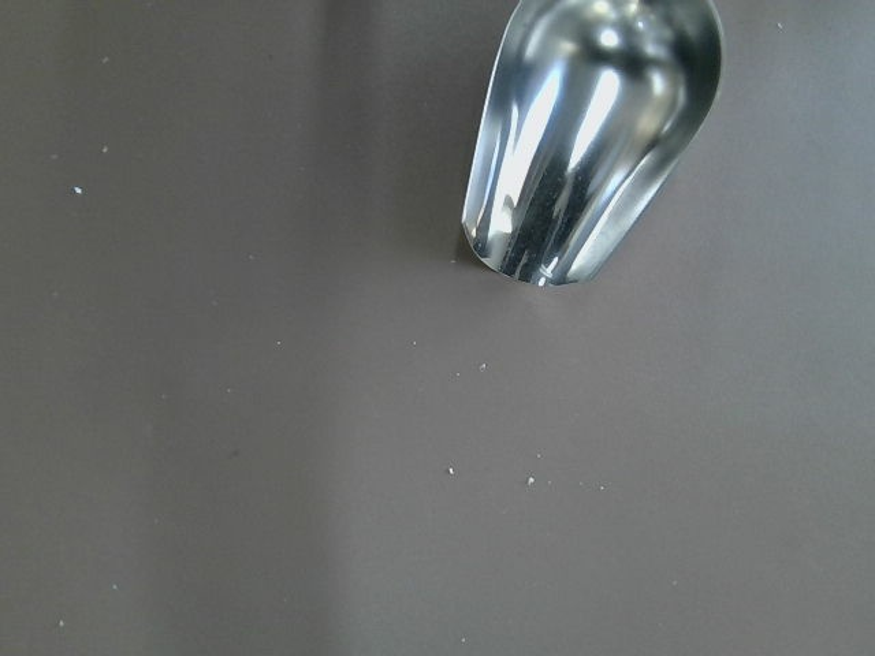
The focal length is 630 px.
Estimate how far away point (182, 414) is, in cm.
31.0
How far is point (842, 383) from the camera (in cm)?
32.7
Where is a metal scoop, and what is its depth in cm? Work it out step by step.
Position in the image: (588, 137)
Endpoints: (483, 112), (681, 155)
Size in pixels = sqrt((681 - 483)^2 + (155 - 112)^2) = 203 px
True size: about 9.5 cm
Depth = focal length * true size / size in pixels = 630 * 9.5 / 203 = 29.5 cm
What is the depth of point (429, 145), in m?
0.312
